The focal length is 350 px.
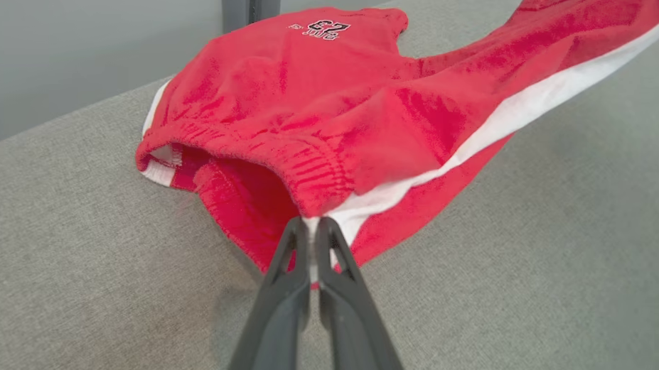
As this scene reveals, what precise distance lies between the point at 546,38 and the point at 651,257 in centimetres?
24.0

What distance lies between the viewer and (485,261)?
253 mm

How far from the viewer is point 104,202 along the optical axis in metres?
0.218

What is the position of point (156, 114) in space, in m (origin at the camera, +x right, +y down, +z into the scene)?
(-0.126, -0.051, 0.251)

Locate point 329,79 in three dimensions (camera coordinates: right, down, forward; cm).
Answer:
(-0.1, -8.3, 28.0)

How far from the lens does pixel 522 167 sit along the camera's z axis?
302 millimetres

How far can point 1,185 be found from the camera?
0.703ft

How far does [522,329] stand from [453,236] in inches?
3.13

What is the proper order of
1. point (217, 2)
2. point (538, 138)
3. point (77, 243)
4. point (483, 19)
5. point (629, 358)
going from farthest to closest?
point (217, 2) > point (483, 19) > point (538, 138) > point (629, 358) > point (77, 243)

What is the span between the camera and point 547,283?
10.15 inches

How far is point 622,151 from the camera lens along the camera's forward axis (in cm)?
34.6

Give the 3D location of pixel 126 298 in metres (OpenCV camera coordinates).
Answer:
(-0.118, 0.066, 0.195)

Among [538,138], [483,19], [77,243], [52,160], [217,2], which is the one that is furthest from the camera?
[217,2]

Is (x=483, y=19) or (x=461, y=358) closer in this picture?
(x=461, y=358)

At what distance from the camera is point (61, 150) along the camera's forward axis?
0.768ft

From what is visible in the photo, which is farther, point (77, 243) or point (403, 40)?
point (403, 40)

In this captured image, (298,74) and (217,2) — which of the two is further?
(217,2)

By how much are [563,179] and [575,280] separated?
91mm

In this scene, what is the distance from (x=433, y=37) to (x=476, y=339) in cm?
28.4

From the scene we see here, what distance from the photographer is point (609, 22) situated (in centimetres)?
18.9

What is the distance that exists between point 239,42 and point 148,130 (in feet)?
0.327

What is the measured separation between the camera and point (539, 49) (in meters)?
0.198

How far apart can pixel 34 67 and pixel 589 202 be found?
63.9 cm
